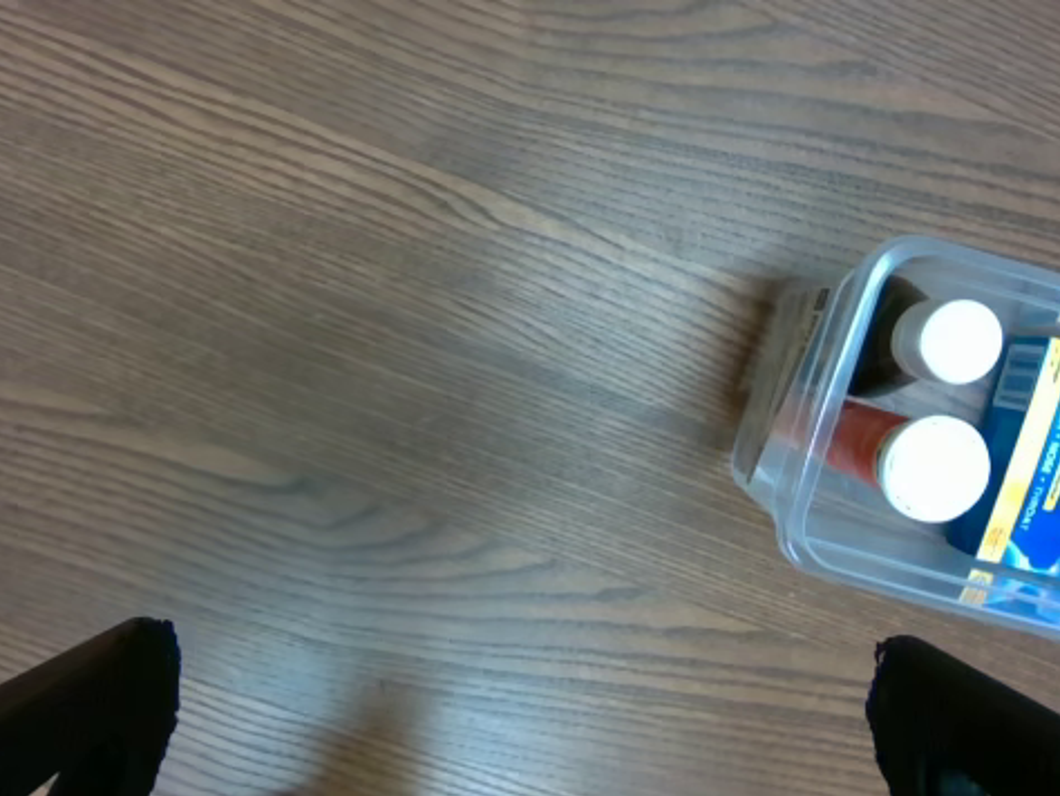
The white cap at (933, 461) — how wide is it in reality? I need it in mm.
36
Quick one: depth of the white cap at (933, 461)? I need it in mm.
227
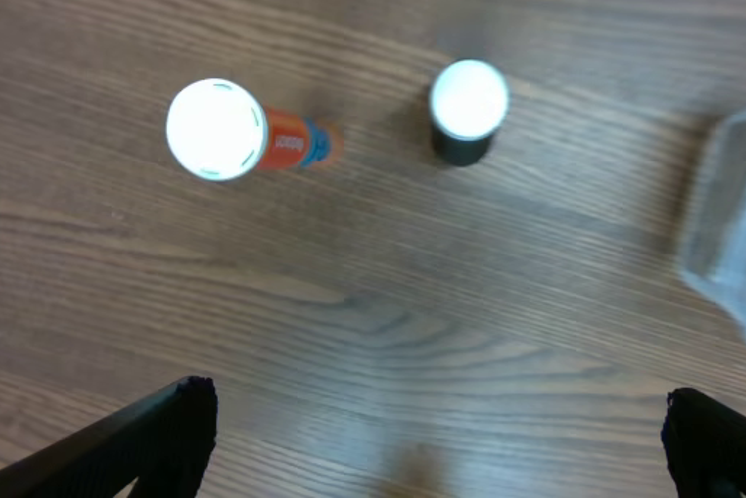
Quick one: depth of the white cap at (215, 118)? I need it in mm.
162
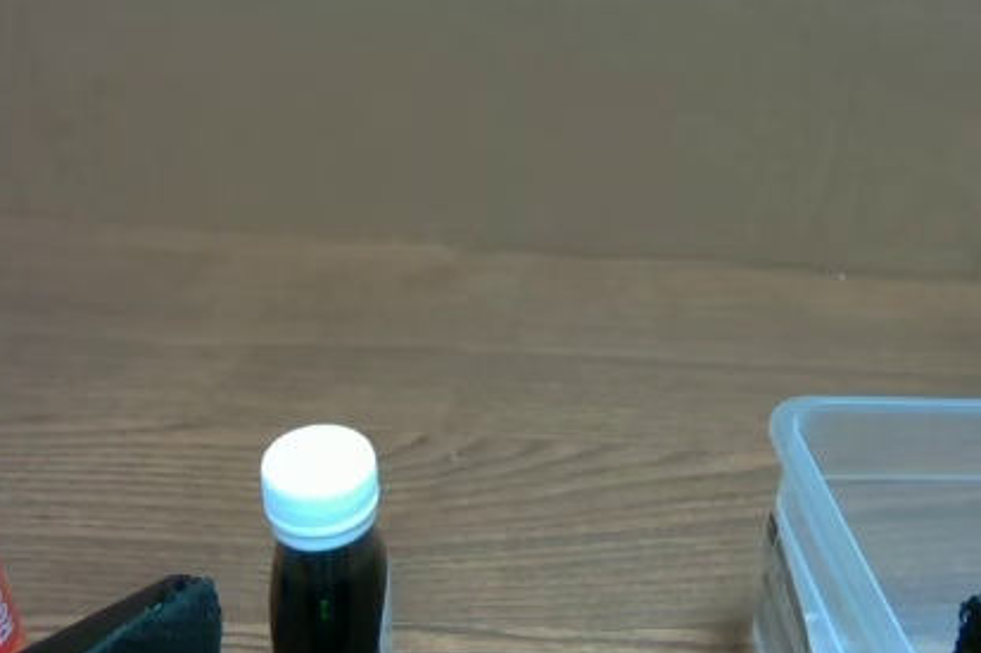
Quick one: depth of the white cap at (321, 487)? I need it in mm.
195
